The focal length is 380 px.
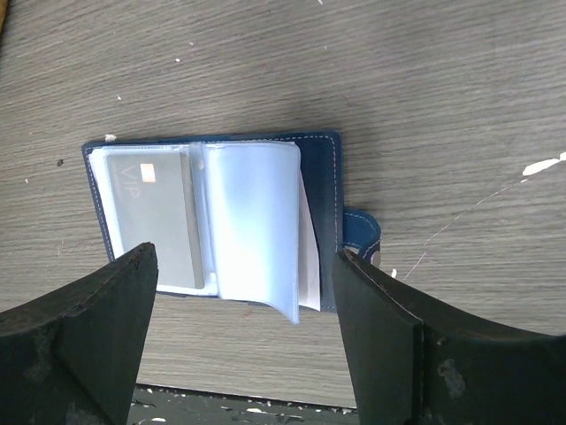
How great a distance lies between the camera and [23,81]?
0.230m

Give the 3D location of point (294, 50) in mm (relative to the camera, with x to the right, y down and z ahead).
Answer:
(5, -79, 187)

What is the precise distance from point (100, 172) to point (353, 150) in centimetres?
14.9

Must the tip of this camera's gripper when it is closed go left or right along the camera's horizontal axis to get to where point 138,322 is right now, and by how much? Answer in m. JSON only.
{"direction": "left", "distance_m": 0.032}

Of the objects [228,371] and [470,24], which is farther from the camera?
[228,371]

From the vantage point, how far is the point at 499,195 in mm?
187

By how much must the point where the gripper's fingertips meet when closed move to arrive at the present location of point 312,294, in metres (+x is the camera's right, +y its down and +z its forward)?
(0.032, 0.029, 0.071)

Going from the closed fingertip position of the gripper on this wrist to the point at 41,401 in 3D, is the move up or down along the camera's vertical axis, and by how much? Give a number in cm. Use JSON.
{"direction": "down", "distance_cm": 1.7}

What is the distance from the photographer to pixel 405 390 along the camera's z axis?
0.082 meters

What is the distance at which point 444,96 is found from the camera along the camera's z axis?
179 mm

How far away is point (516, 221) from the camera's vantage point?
0.189m

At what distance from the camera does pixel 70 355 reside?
0.246ft

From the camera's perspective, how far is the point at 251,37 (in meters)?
0.190

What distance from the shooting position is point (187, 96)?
208 mm

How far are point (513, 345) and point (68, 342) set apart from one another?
7.7 centimetres

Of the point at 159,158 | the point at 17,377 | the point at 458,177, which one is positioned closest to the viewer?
the point at 17,377

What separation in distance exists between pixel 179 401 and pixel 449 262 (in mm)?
225

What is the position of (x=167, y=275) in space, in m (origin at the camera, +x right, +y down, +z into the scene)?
(-0.074, 0.040, 0.238)

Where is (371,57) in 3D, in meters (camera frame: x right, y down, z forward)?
(0.041, -0.072, 0.180)

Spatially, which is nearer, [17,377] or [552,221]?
[17,377]

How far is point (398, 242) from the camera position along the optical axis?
0.676 feet

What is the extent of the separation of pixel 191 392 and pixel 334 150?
0.214 m

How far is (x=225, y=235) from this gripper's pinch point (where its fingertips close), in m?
0.071

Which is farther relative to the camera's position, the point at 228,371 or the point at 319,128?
the point at 228,371

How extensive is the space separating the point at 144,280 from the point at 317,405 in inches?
7.08

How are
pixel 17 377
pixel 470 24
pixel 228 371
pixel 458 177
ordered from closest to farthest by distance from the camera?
1. pixel 17 377
2. pixel 470 24
3. pixel 458 177
4. pixel 228 371

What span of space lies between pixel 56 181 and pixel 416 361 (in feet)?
0.840
